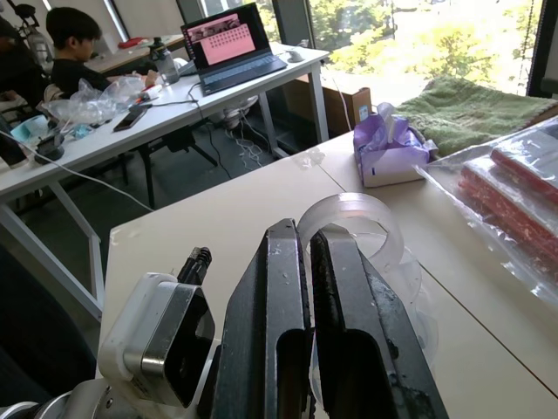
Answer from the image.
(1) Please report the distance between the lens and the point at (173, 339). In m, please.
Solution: 0.121
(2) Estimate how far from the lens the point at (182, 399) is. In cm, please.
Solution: 12.9
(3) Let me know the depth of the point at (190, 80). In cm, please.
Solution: 144.5
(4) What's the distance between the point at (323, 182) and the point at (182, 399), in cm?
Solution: 44.2
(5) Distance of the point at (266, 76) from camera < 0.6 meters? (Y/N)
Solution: N
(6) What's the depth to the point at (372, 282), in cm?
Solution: 6.9
